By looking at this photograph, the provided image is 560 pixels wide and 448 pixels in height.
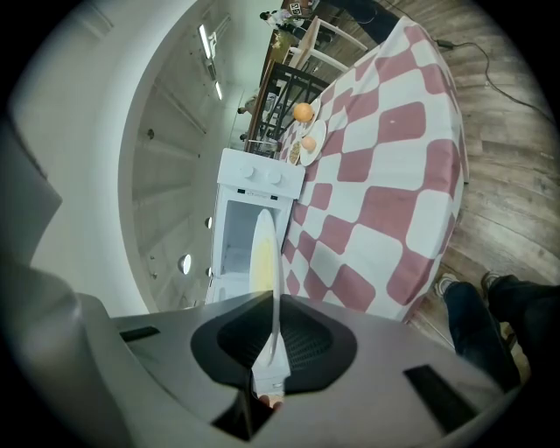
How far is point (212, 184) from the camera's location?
4.031 m

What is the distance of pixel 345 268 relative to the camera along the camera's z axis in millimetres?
207

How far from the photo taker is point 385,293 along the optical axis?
13.1 cm

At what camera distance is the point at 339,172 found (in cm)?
25.2

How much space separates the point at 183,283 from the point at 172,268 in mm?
1027

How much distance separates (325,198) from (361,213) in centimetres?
11.1

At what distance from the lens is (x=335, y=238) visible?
24.3 cm

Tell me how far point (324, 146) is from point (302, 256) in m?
0.305

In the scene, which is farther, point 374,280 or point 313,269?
point 313,269

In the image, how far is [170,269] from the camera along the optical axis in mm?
2967

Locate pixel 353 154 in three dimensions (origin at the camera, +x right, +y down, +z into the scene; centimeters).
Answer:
(14.3, -13.2, 21.6)

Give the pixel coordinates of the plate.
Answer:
(267, 262)

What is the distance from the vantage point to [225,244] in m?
0.481

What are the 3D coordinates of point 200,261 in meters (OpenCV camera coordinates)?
(-3.071, 1.475, 4.645)

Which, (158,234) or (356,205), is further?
(158,234)

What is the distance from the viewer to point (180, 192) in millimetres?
3190

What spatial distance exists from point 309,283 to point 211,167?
15.345 ft

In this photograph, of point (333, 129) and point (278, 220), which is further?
point (278, 220)
